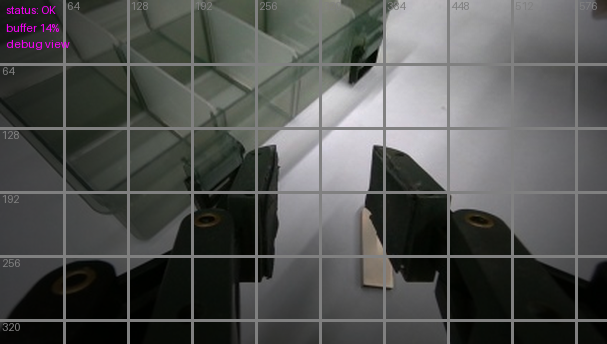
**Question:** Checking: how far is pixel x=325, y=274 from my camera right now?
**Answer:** 0.129m.

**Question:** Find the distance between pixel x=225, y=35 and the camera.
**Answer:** 0.163m.

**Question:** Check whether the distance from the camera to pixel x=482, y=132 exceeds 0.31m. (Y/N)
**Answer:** N.

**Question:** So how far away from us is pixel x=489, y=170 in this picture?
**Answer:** 0.168m.

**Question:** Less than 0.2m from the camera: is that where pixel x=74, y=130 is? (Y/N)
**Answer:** Y.

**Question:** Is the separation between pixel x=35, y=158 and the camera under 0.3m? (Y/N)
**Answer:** Y.

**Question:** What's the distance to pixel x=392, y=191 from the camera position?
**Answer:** 0.084m.

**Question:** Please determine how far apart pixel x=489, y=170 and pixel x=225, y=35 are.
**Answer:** 0.159m.

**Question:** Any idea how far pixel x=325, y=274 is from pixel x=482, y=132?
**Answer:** 0.130m.

